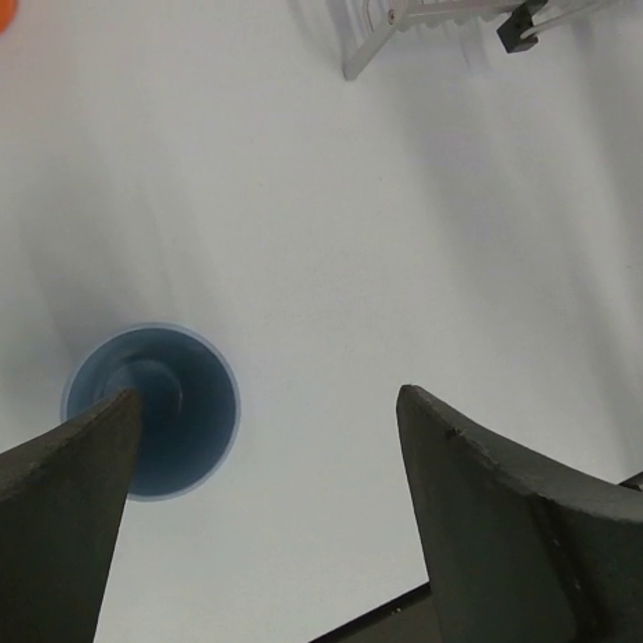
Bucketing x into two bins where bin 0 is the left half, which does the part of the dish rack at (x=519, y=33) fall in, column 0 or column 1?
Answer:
column 1
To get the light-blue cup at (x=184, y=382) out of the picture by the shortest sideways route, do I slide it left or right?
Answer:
left
